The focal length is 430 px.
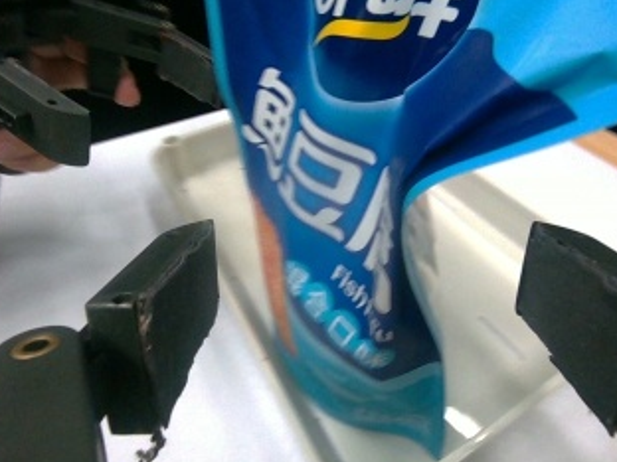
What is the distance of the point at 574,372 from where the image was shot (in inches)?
3.16

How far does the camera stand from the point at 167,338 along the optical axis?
7.3 centimetres

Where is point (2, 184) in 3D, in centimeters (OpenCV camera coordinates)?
(-28.3, -4.3, 40.6)

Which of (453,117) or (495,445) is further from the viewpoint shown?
(495,445)

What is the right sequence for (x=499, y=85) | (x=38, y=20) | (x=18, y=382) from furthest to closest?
(x=38, y=20) → (x=499, y=85) → (x=18, y=382)

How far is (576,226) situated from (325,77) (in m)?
0.276

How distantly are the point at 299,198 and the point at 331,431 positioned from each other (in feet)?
0.453

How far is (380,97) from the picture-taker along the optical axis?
120mm

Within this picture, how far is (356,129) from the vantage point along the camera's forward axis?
128 millimetres

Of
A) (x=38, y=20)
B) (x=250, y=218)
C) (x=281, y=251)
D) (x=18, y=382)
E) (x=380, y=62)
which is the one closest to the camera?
(x=18, y=382)

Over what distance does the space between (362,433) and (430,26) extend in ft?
0.641

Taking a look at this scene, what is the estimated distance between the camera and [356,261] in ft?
0.468

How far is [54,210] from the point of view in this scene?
375 mm

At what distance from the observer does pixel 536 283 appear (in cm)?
9.1

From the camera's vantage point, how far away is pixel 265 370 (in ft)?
0.812

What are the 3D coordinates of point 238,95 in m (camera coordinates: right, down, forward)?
(-0.026, -0.051, 0.164)

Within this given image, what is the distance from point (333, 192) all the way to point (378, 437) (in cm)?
14.5

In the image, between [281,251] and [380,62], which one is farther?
[281,251]

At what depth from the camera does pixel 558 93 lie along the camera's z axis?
0.084 metres

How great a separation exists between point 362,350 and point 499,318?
15.2 cm

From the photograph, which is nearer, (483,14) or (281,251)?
(483,14)

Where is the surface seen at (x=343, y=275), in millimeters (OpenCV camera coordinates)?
(12, 16, 150)

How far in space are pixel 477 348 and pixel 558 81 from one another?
0.203 m
